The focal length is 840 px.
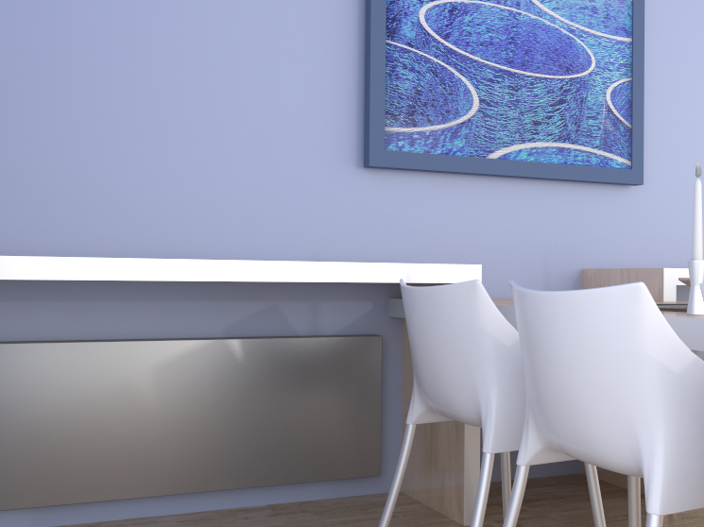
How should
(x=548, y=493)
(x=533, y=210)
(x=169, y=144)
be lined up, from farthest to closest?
1. (x=533, y=210)
2. (x=548, y=493)
3. (x=169, y=144)

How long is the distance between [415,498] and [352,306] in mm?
724

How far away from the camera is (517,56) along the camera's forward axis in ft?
10.7

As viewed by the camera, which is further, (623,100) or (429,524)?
(623,100)

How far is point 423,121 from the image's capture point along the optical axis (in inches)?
122

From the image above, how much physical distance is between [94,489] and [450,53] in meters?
1.97

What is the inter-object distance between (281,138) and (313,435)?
1.04m

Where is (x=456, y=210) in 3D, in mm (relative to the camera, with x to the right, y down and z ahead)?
(403, -205, 3218)

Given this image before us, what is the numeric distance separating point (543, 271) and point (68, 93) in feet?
6.24

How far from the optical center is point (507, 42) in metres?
3.23

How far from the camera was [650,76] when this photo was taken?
11.8 feet

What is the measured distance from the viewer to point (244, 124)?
114 inches

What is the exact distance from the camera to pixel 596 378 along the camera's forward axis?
1.63 meters

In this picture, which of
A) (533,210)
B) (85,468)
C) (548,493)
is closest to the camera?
(85,468)

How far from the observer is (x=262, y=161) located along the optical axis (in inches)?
115

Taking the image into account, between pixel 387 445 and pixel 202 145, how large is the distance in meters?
1.27

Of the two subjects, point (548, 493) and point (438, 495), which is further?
point (548, 493)

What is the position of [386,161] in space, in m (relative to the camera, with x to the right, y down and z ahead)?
(0.12, -0.37, 3.02)

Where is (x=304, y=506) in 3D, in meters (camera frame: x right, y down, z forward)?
(-0.16, 0.84, 2.89)

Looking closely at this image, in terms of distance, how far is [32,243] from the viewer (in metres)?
2.63

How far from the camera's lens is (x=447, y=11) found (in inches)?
123

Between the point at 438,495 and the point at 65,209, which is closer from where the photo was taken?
the point at 65,209

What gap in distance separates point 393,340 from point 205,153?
3.16ft
